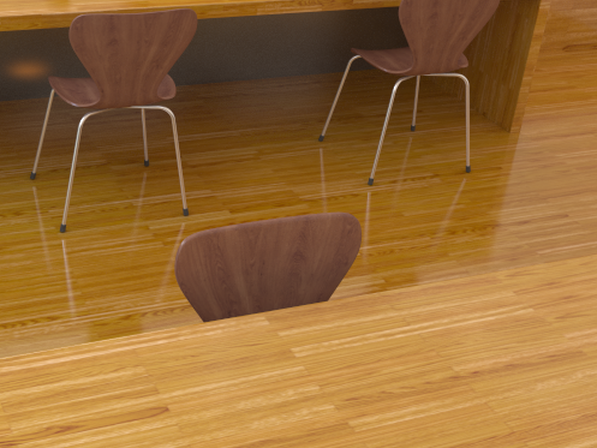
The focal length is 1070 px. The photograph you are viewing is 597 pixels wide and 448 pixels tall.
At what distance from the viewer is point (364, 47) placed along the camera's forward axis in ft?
15.3

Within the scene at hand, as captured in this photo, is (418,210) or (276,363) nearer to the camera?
(276,363)

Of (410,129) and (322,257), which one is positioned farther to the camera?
(410,129)

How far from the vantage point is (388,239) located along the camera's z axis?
11.3ft

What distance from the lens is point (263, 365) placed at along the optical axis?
5.82 ft

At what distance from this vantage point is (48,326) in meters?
2.79

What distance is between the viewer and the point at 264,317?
6.21ft

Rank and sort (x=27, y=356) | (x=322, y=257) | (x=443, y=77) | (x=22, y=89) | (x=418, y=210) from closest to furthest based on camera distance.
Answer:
(x=27, y=356) → (x=322, y=257) → (x=418, y=210) → (x=22, y=89) → (x=443, y=77)

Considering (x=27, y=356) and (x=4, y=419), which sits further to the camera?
(x=27, y=356)

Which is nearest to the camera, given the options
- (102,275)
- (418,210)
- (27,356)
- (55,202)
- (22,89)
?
(27,356)

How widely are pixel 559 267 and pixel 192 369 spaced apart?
0.83 m

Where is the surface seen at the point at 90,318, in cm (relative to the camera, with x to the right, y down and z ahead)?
(-56, 26, 285)

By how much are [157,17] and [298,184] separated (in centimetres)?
92

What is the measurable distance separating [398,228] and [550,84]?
5.48ft

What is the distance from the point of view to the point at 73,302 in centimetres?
290

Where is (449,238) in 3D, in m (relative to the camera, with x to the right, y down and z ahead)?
(0.48, 0.04, 3.49)

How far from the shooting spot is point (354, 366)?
1804 millimetres

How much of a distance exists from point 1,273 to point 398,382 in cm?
156

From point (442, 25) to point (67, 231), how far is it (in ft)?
4.60

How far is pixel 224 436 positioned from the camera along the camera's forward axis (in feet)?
5.28

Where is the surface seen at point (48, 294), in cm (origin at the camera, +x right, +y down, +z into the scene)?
(-69, 20, 292)

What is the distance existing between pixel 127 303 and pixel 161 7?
3.23 feet

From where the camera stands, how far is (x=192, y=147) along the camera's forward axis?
385cm
